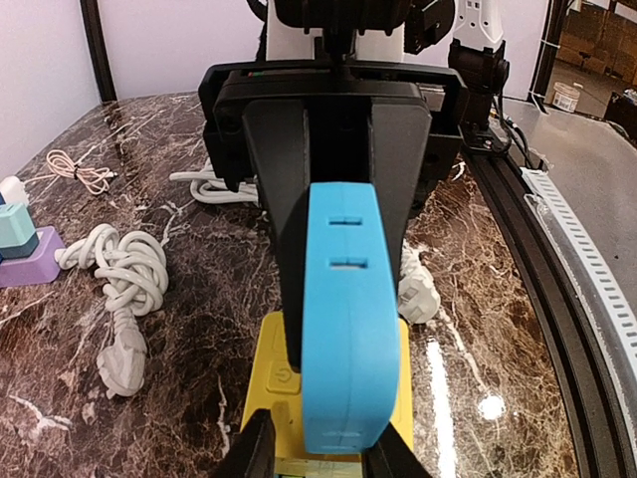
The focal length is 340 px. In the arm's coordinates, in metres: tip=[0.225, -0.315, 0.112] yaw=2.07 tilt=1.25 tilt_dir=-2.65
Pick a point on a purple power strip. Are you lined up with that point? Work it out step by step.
Purple power strip: at (36, 269)
Going straight down, the gripper lands at: (318, 421)
Error right in the picture ~ -0.255 m
Error up in the picture ~ 0.131 m
Picture right, in the arm's axes = (cos(yaw), sin(yaw)) = (cos(2.07), sin(2.07)) = (-0.479, 0.878)
Picture up, in the arm's axes = (-sin(yaw), cos(yaw)) = (-0.878, -0.479)
Move = error right * picture right + error up * picture up = -0.255 * (-0.479, 0.878) + 0.131 * (-0.878, -0.479) = (0.007, -0.287) m
New position = tip + move = (0.225, -0.315) + (0.007, -0.287) = (0.232, -0.602) m
Length of the move = sqrt(0.007**2 + (-0.287)**2) = 0.287 m
Lined up (within 0.02 m)? 0.287 >= 0.02, so no
